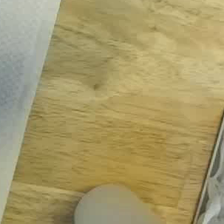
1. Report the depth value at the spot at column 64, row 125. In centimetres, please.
42.9
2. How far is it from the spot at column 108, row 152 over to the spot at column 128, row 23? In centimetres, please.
10.6
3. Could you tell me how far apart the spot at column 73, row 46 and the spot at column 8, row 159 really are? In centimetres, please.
10.3
